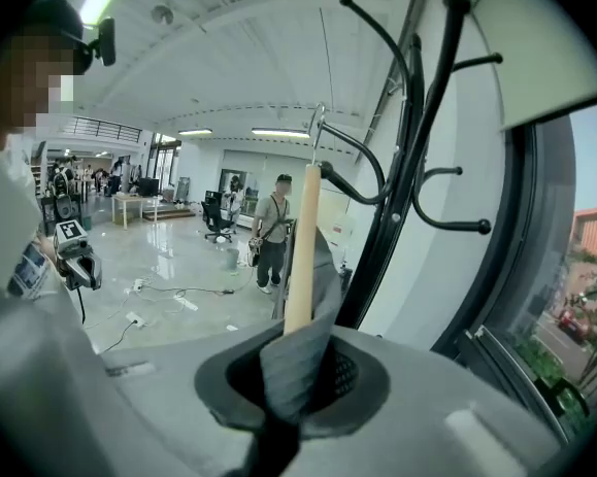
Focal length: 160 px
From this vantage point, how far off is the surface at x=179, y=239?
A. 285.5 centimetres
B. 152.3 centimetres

A. 285.5 centimetres

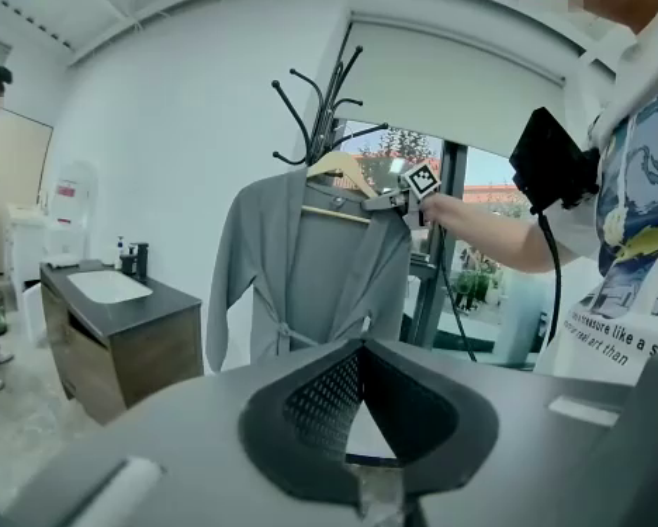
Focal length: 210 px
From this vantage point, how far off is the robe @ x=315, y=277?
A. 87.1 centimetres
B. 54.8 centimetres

B. 54.8 centimetres

